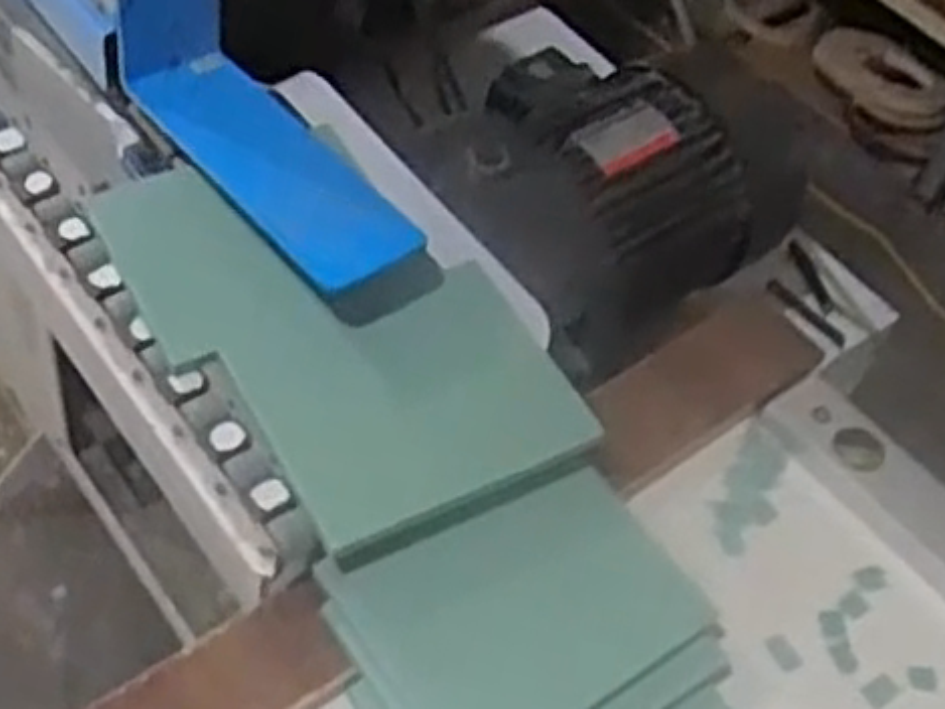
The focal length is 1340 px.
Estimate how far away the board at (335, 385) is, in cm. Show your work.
Opposite edges: (181, 169), (454, 507)
True size ≈ 28.2 cm
Size in pixels = √((454 − 181)² + (507 − 169)²) = 434 px
Distance = focal length × true size / size in pixels = 1340 × 28.2 / 434 = 87.1 cm
